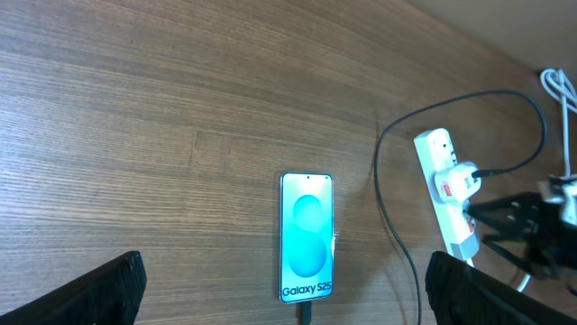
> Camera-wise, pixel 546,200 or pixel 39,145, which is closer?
pixel 39,145
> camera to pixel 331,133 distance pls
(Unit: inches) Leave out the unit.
15.2
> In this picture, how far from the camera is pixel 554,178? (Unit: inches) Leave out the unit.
16.2
